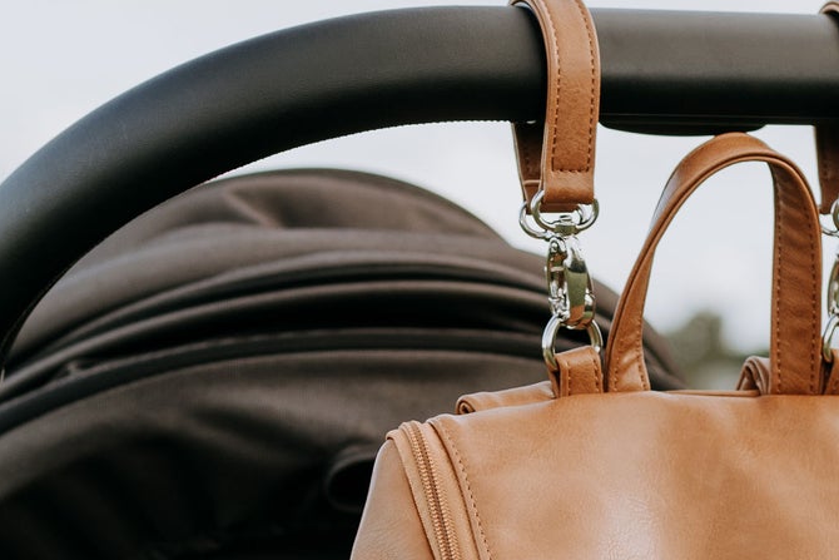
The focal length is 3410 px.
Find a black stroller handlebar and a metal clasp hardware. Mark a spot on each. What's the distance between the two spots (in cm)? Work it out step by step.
Black stroller handlebar: at (507, 85), depth ~ 104.2 cm
Metal clasp hardware: at (564, 272), depth ~ 107.4 cm
Offset in the image plane ~ 5.9 cm
Depth offset = 107.4 - 104.2 = 3.2 cm
Distance = sqrt(offset in the image plane**2 + depth offset**2) = sqrt(5.9**2 + 3.2**2) = 6.7 cm
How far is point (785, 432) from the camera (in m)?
1.076
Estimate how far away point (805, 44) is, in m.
1.077
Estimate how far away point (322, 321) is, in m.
1.319
